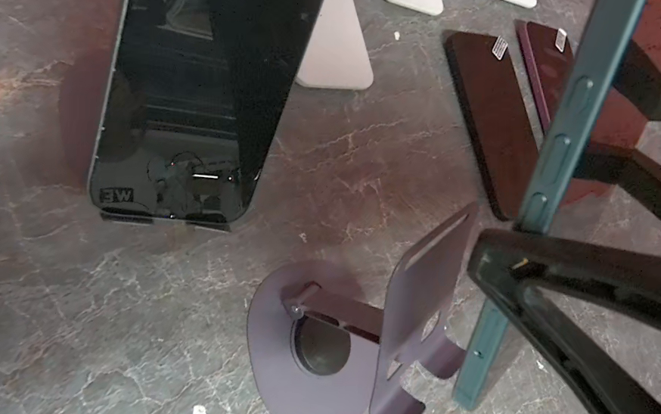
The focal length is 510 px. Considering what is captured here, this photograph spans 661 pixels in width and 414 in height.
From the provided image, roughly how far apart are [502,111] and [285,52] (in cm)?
27.7

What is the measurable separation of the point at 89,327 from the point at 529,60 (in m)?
0.43

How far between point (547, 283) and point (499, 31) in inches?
16.04

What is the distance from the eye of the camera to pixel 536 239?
12.0cm

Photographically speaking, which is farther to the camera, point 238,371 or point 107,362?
point 238,371

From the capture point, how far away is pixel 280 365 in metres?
0.26

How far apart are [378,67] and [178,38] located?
0.702 feet

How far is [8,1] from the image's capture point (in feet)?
0.75

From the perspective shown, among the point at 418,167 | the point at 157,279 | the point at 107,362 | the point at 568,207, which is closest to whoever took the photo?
the point at 568,207

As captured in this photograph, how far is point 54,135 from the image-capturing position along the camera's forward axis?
0.733 ft

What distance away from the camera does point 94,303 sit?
0.702 feet

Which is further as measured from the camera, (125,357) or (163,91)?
(125,357)

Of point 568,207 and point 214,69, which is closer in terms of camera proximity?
point 568,207

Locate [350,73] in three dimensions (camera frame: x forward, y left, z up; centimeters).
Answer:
(33.9, -1.1, 8.2)

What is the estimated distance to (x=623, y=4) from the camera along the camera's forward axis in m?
0.09

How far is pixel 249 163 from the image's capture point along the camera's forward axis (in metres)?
0.22

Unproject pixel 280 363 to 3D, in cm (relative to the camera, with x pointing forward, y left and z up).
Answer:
(25.9, 2.6, -7.5)

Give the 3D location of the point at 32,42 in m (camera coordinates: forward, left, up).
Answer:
(0.229, 0.141, 0.072)

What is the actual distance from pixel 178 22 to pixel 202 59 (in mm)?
15

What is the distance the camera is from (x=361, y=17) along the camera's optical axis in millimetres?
373

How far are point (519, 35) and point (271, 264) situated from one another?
0.35 meters

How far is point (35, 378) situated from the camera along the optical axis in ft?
0.64

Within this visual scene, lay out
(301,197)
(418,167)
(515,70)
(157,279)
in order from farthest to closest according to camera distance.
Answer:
(515,70) > (418,167) > (301,197) > (157,279)
